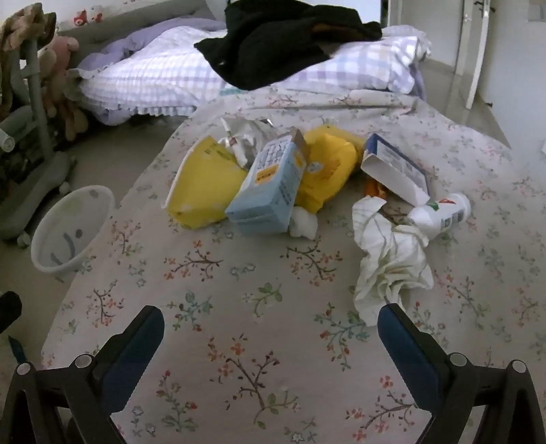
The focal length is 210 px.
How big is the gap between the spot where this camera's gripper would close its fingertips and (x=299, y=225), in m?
0.101

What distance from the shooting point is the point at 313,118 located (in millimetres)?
362

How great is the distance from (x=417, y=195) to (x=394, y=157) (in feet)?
0.174

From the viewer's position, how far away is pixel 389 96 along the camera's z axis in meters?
0.296

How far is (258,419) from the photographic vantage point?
0.124 meters

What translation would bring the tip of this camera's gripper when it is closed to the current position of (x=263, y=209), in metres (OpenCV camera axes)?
(-0.005, -0.053, 0.056)

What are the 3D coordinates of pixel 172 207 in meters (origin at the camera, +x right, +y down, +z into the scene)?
(-0.096, -0.022, 0.207)

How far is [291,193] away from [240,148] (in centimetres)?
9.7

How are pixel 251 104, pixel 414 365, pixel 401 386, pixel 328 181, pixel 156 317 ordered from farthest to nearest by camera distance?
pixel 251 104
pixel 328 181
pixel 401 386
pixel 156 317
pixel 414 365

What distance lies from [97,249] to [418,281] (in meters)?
0.390

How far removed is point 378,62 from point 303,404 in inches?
18.97

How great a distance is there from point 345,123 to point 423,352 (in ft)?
1.256

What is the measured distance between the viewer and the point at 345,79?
1.023 feet

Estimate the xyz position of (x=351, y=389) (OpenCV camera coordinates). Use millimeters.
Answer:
(65, 125, 130)

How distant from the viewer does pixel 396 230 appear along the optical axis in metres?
0.168

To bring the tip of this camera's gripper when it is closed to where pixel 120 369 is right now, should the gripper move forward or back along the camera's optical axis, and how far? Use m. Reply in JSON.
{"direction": "back", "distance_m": 0.076}

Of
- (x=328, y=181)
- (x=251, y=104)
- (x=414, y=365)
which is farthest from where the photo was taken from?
(x=251, y=104)

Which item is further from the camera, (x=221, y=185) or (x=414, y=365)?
(x=221, y=185)

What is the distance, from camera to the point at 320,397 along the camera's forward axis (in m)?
0.131

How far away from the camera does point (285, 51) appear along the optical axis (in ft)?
1.081

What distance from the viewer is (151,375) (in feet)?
0.505

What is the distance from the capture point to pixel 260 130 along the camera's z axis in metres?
0.269

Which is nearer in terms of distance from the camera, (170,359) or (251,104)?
(170,359)

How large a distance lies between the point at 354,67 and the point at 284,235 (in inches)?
13.19

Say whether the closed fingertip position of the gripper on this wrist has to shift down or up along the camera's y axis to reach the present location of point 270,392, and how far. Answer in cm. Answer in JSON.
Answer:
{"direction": "down", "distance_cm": 9.2}

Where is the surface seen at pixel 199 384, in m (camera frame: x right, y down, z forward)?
(-0.059, 0.133, 0.149)
